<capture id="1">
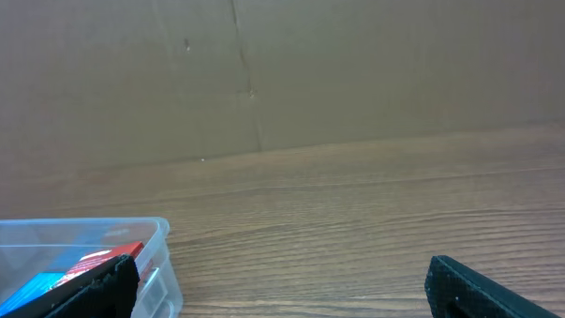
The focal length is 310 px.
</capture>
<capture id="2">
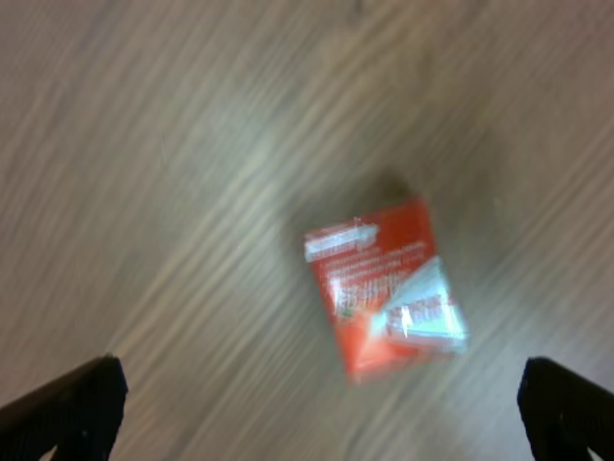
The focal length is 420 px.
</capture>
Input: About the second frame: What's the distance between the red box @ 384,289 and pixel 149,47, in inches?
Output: approx. 7.7 in
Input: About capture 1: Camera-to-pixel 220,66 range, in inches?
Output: approx. 22.6 in
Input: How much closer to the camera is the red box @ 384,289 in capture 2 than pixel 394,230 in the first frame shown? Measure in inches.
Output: 5.8 in
